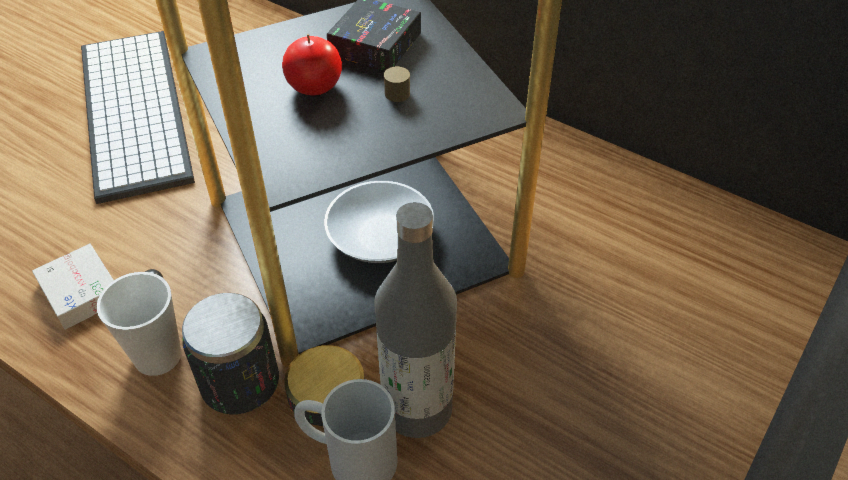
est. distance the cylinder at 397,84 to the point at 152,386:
43 centimeters.
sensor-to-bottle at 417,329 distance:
74 centimeters.
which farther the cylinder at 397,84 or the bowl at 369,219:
The bowl.
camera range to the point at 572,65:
114 centimeters.
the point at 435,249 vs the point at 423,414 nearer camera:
The point at 423,414.
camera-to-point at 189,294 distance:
101 centimeters.
